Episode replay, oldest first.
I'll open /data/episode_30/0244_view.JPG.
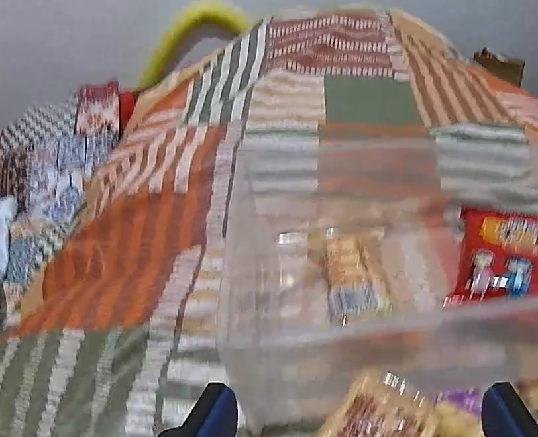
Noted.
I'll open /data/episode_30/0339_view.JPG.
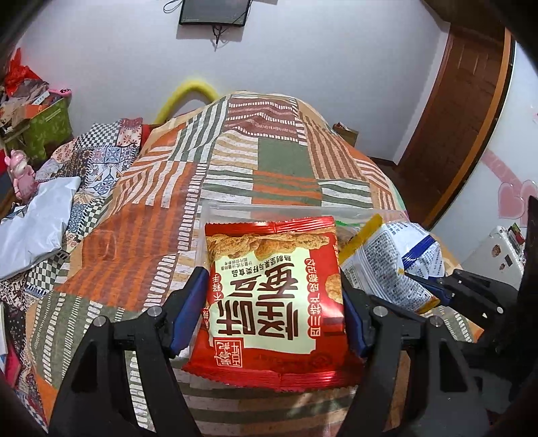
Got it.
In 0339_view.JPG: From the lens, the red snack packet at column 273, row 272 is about 9.6 cm away.
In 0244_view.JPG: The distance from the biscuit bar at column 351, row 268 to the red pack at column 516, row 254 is 11.0 cm.
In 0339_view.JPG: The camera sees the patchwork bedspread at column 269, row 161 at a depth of 38.0 cm.
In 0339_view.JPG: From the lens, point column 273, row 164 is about 37.9 cm away.
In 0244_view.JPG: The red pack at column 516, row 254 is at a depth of 22.5 cm.
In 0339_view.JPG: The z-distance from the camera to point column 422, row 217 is 154.9 cm.
